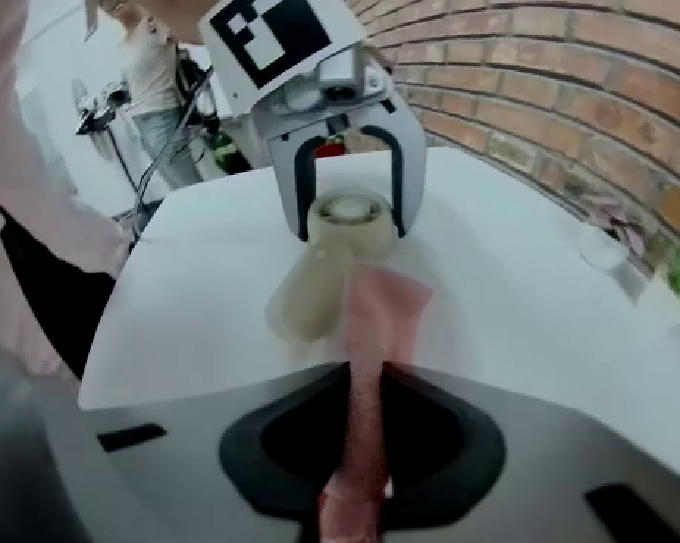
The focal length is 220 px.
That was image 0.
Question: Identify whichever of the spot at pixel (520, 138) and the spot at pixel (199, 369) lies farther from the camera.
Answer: The spot at pixel (520, 138).

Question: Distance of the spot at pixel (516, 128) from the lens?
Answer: Around 0.26 m.

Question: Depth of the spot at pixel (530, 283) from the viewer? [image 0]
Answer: Around 0.16 m.

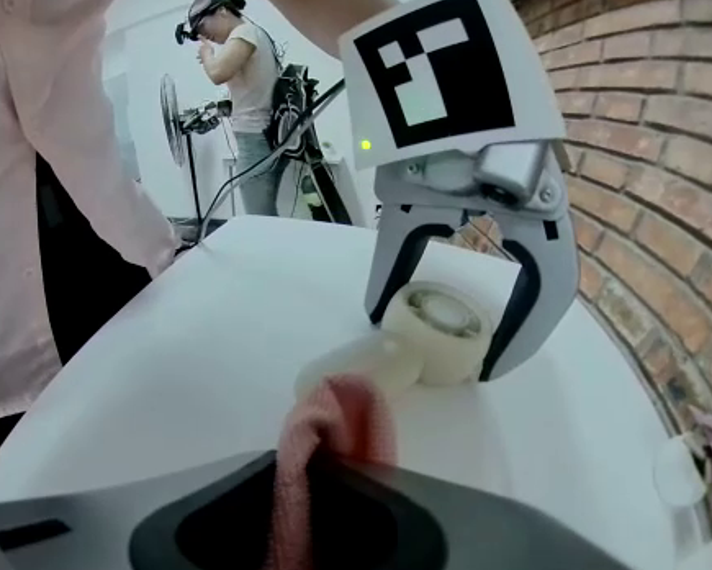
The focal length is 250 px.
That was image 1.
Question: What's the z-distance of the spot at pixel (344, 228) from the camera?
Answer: Around 0.40 m.

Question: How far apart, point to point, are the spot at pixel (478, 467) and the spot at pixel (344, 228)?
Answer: Around 0.35 m.

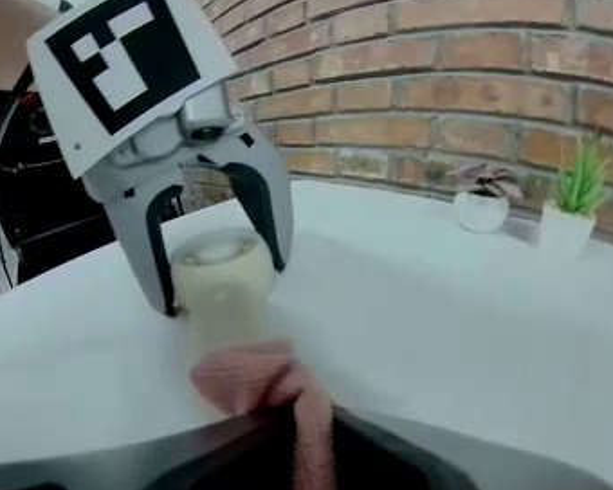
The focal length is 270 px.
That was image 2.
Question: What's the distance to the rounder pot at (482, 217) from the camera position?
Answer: Around 0.26 m.

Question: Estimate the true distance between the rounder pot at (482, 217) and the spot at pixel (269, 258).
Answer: Around 0.23 m.

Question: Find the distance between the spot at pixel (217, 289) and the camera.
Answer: Around 0.16 m.

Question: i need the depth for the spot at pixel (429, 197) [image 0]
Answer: Around 0.27 m.

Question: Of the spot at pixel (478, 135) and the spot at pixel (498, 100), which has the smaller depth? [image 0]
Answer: The spot at pixel (498, 100).

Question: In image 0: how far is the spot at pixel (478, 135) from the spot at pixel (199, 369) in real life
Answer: Around 0.55 m.

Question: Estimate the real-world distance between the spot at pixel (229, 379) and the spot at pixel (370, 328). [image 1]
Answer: Around 0.12 m.

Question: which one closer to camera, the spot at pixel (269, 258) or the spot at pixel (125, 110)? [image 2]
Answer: The spot at pixel (125, 110).

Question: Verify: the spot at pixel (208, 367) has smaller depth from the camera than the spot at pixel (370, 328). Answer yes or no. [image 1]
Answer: Yes.

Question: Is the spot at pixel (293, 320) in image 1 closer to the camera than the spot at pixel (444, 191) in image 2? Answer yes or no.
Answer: Yes.

